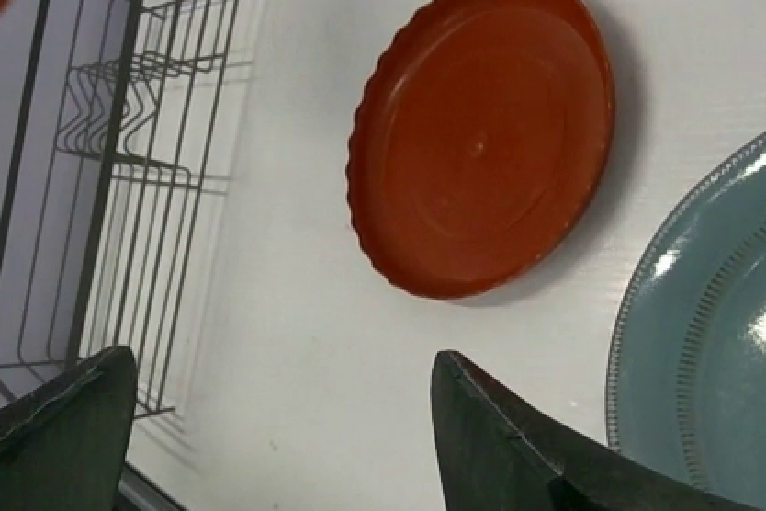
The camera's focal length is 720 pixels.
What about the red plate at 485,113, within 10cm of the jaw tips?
no
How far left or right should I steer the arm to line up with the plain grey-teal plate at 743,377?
16.8cm to the right
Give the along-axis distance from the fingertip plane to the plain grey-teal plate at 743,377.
6.2cm
